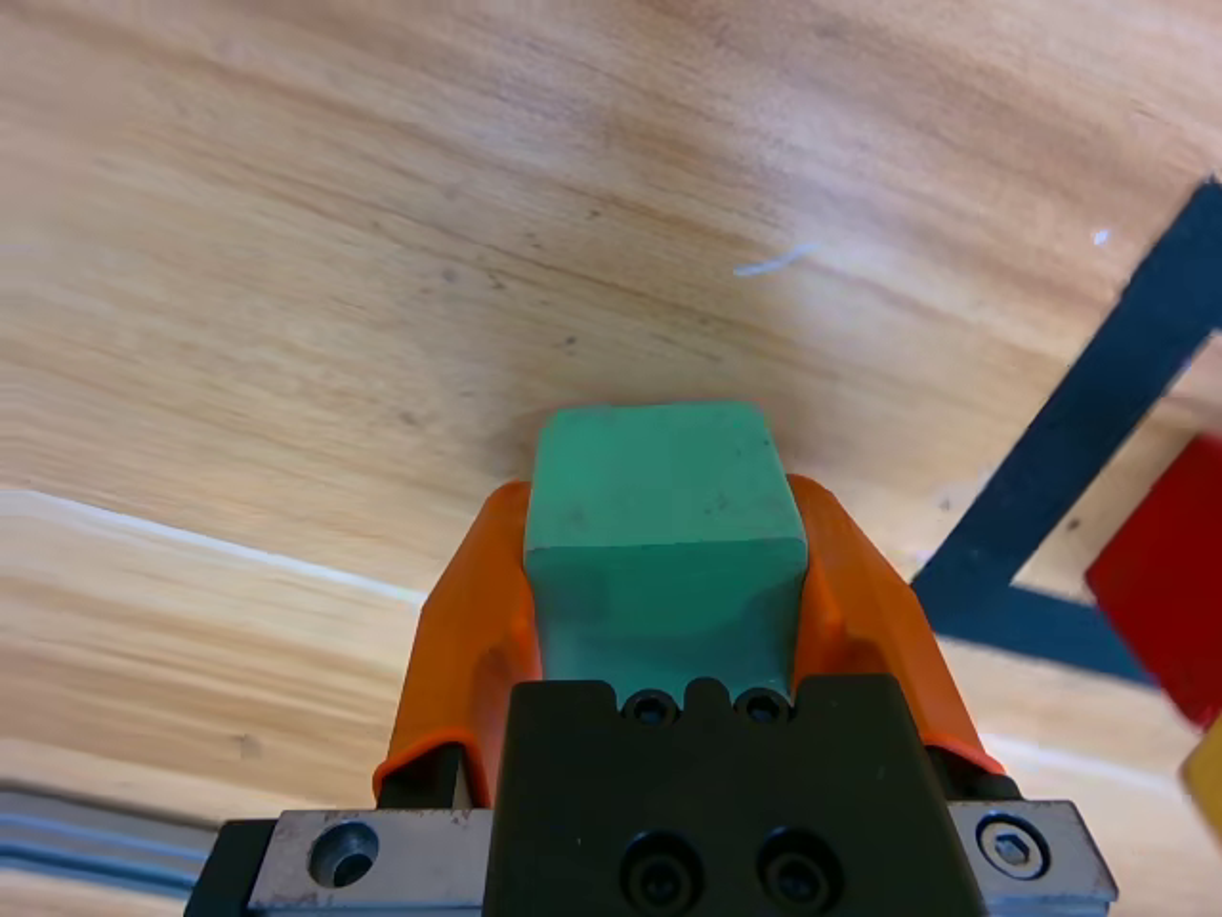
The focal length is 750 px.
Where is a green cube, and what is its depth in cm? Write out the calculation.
Location: (659, 545)
Opposite edges: (525, 557), (806, 546)
Size in pixels = sqrt((806 - 525)^2 + (557 - 546)^2) = 281 px
Actual size: about 4.0 cm
Distance from the camera = focal length * actual size / size in pixels = 750 * 4.0 / 281 = 10.7 cm
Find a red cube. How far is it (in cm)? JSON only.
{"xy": [1165, 575], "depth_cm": 14.3}
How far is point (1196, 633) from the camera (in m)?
0.135
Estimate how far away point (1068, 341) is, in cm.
13.4
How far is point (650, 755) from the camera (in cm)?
7.3
